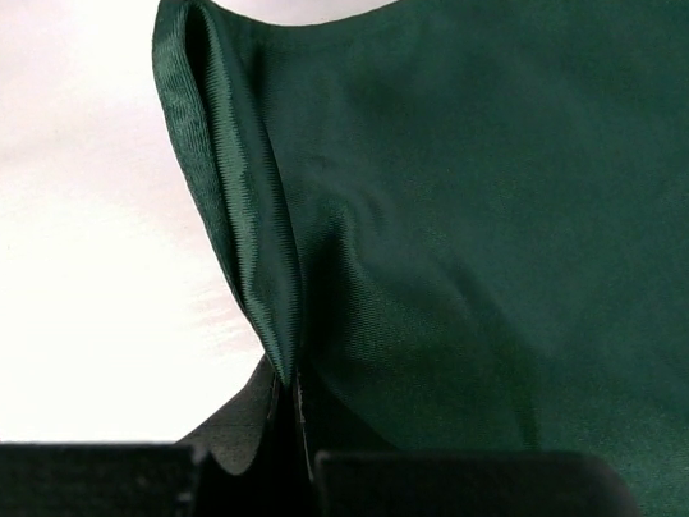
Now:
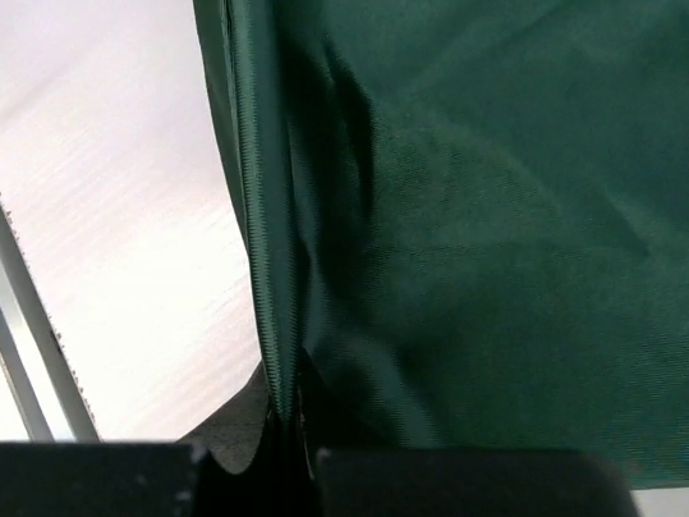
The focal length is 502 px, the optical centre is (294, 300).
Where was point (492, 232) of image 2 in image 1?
out of view
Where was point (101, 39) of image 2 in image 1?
[147, 114]
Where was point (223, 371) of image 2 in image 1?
out of view
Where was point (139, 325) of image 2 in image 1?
hidden
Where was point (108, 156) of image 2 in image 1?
[112, 259]
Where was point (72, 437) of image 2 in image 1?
out of view
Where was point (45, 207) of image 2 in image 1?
[24, 285]
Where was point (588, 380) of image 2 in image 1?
out of view
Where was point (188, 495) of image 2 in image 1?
on the gripper
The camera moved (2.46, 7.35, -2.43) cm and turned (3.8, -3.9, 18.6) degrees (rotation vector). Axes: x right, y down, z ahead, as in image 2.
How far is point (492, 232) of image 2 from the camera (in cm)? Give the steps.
Same point in image 1: out of view, so can't triangulate
Estimated depth ≈ 15.2 cm
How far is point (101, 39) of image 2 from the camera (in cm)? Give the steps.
Same point in image 1: (147, 114)
Lens distortion: small
Corrected for the turn = (147, 114) rotated by (-3.8, 3.9, -18.6) degrees = (141, 202)
Parallax in y = 202 − 39 = 163 px
Pixels from centre = 202 − 300 = -98 px
Depth = (focal length × move down − pixels from centre × move ahead) / parallax = (502 × 7.35 − (-98) × (-2.43)) / 163 = (3689.7 − 238.14) / 163 = 3451.56 / 163 = 21.2 cm
